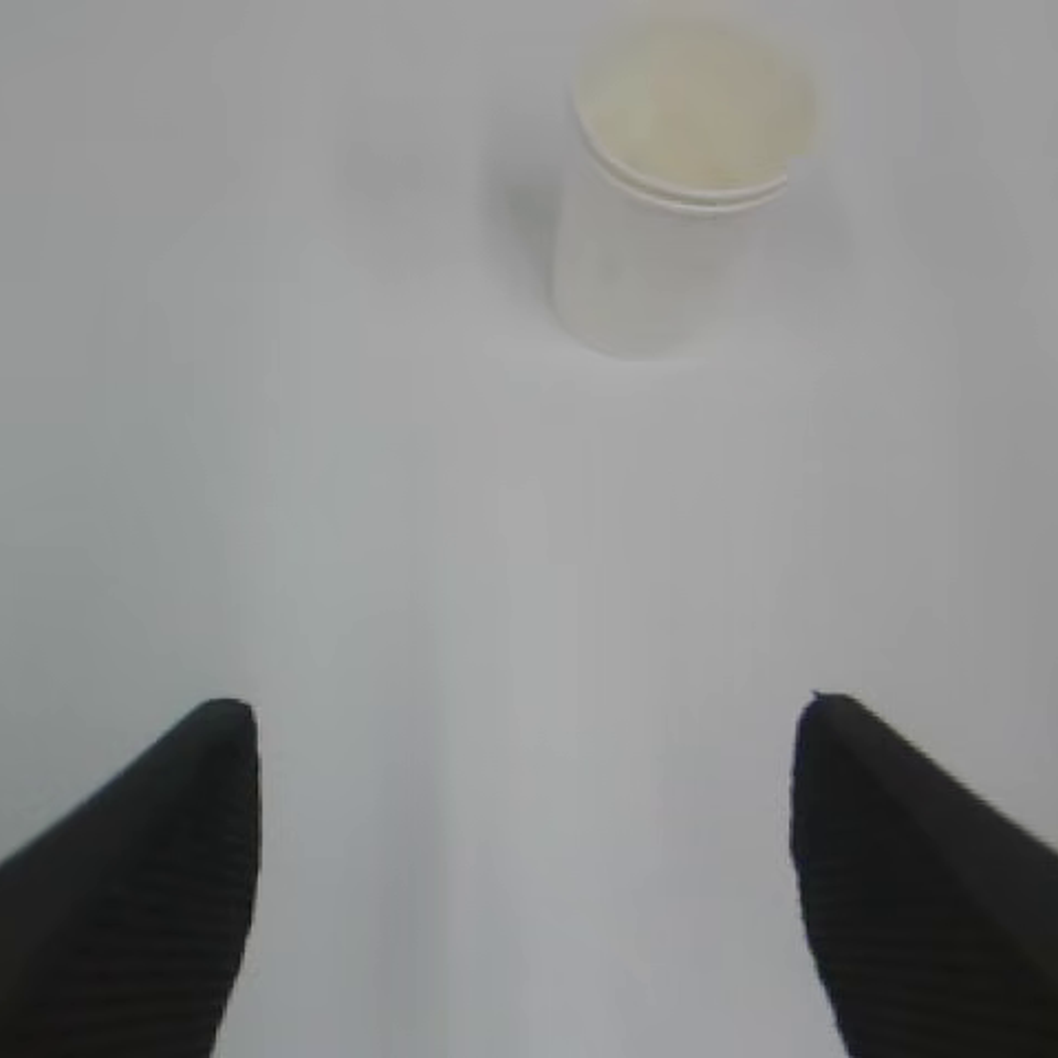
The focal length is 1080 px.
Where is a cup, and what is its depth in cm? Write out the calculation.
Pixel: (693, 111)
Edges: (575, 136), (743, 228)
Span in the image = sqrt((743 - 575)^2 + (228 - 136)^2) = 192 px
Physical span: about 5.4 cm
Depth = focal length * physical span / span in the image = 1080 * 5.4 / 192 = 30.4 cm
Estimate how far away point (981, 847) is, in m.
0.085
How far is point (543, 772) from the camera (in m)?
0.299
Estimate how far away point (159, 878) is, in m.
0.088
